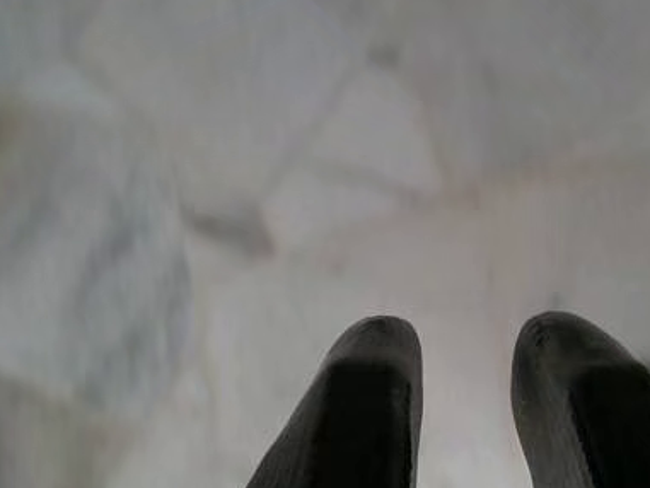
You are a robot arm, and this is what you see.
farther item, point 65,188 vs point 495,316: point 65,188
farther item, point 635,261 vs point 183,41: point 183,41
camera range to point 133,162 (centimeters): 88.1
